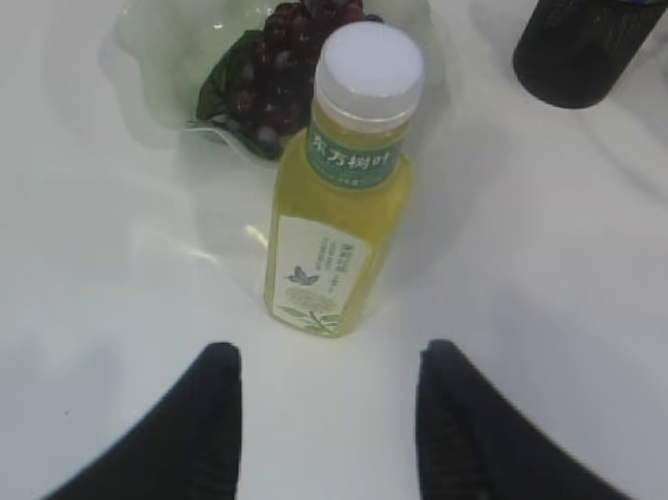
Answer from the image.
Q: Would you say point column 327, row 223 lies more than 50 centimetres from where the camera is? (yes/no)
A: no
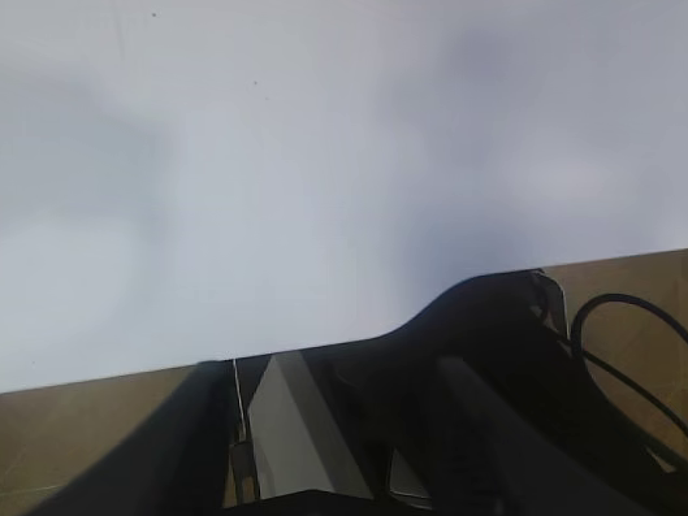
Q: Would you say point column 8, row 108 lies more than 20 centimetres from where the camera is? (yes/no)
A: yes
